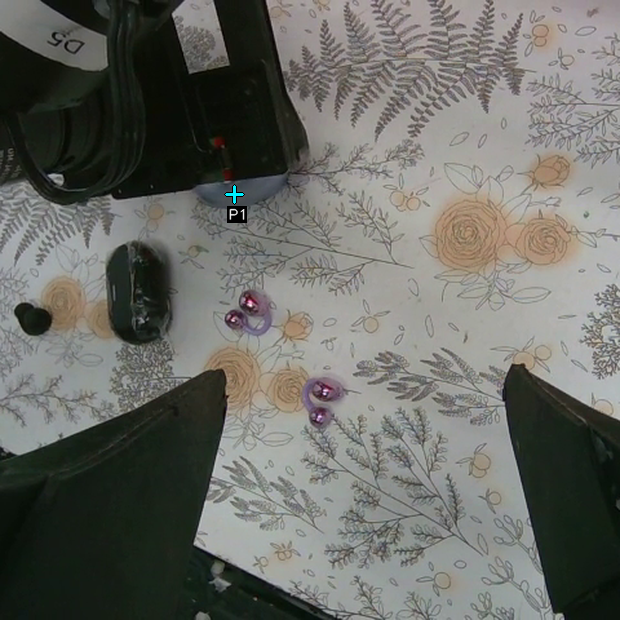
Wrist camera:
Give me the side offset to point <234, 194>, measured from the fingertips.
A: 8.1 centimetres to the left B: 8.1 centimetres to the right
A
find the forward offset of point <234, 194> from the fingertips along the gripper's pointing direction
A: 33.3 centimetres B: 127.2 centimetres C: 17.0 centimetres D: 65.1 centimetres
C
